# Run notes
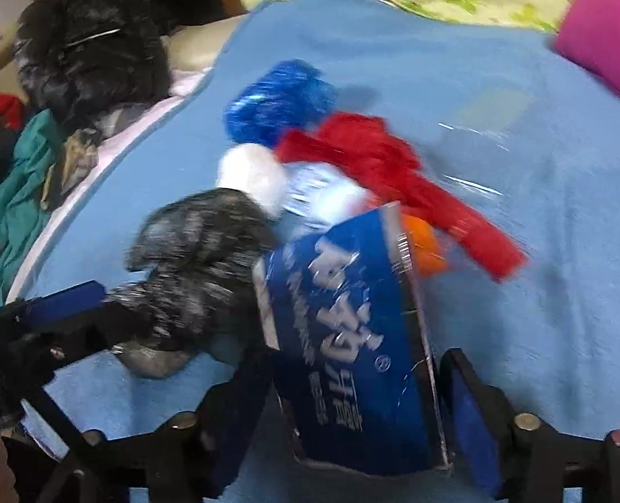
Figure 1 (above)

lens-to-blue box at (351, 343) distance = 4 inches
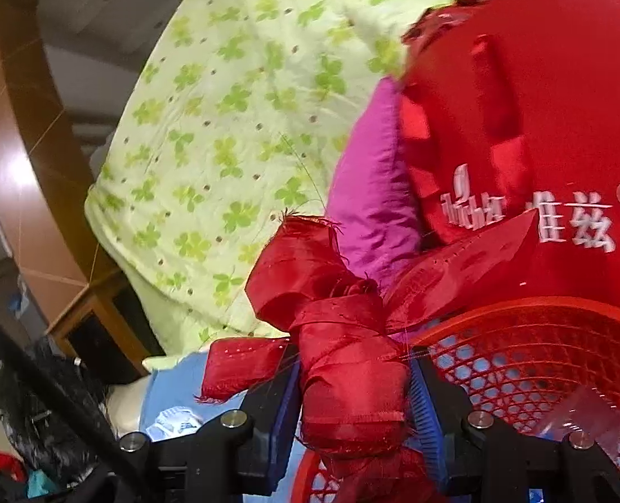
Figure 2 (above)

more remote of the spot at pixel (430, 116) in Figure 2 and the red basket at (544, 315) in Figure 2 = the spot at pixel (430, 116) in Figure 2
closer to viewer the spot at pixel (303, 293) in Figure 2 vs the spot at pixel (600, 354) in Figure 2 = the spot at pixel (303, 293) in Figure 2
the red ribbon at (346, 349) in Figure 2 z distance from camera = 4 inches
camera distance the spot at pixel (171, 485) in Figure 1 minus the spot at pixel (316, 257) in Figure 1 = -2 inches
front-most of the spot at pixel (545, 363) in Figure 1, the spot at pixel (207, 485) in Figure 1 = the spot at pixel (207, 485) in Figure 1
